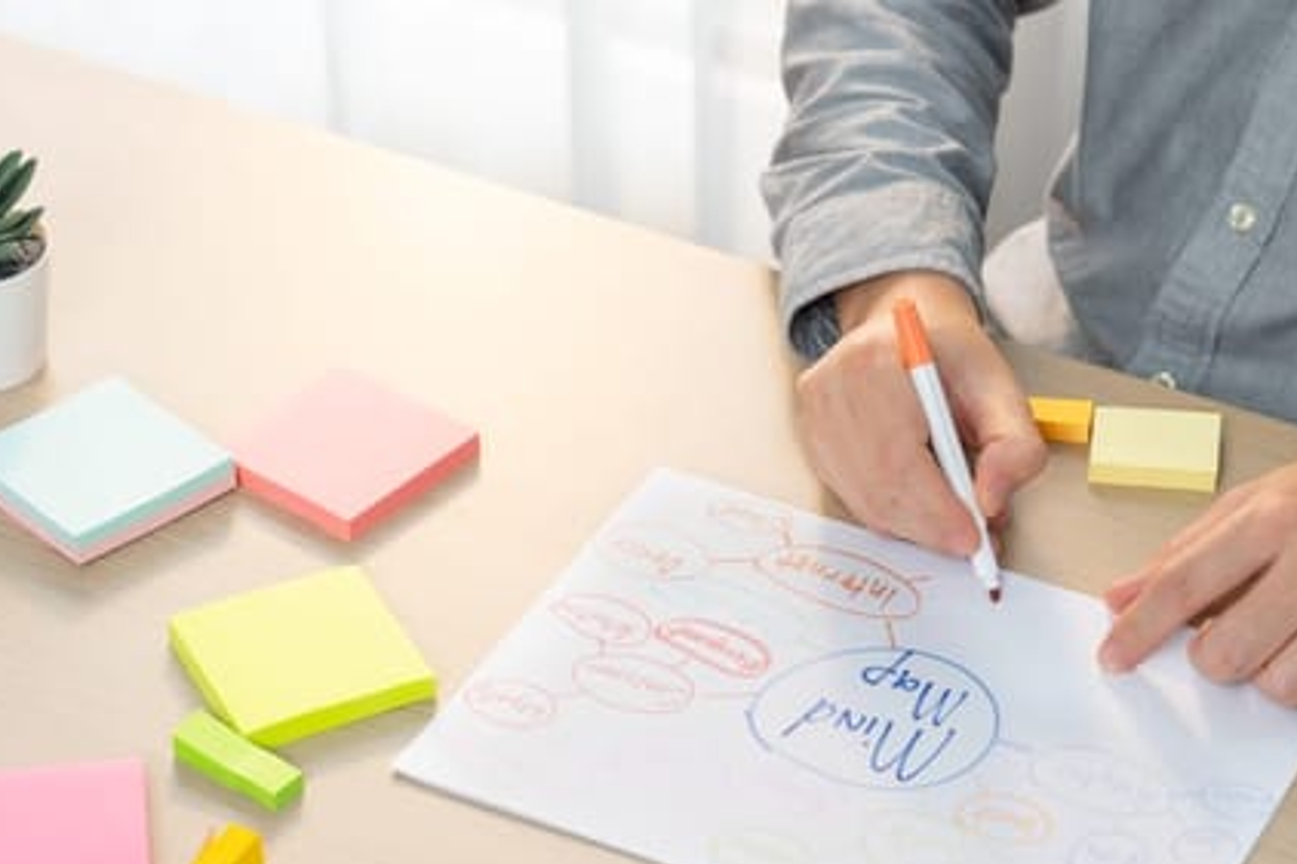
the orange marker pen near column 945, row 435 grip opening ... 0.01 m.
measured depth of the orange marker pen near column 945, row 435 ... 1.55 m.
